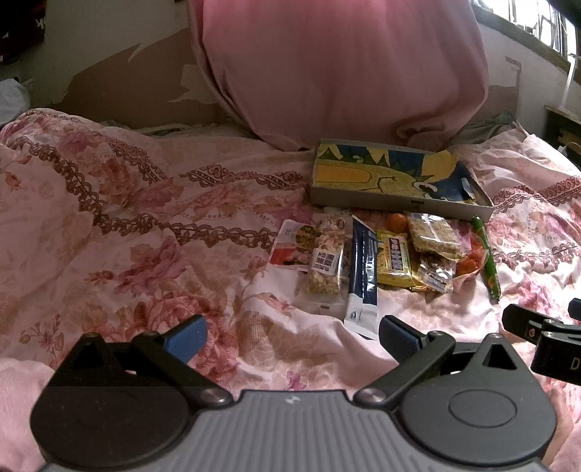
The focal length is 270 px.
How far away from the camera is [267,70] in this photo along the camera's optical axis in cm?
62.6

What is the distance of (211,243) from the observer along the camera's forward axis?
1.233ft

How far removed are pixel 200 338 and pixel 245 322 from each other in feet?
0.465

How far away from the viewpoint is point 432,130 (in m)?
0.667

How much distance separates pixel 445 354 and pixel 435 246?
297mm

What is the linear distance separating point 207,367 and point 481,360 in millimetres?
226

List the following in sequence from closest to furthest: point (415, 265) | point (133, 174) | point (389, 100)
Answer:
point (415, 265), point (133, 174), point (389, 100)

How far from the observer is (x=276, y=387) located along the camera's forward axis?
8.55 inches

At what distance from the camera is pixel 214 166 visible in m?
0.525

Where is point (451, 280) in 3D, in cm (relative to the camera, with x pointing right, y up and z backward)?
(20.5, -3.7, -30.7)

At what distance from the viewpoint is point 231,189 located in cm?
47.6

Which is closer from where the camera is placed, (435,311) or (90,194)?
(435,311)

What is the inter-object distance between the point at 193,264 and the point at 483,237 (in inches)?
16.90

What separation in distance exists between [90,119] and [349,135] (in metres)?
1.004

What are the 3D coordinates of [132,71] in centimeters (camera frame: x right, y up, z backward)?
(-57.4, 64.4, -66.8)

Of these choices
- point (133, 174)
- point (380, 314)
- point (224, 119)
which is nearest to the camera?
point (380, 314)

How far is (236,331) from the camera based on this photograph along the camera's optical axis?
263mm

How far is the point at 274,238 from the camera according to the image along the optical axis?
0.382 metres

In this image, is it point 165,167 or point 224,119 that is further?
point 224,119

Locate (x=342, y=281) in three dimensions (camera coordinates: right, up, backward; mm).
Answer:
(54, -32, -295)

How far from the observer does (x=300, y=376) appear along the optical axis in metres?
0.237

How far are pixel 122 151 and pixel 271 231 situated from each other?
0.396 meters

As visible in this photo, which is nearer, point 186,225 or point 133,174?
point 186,225
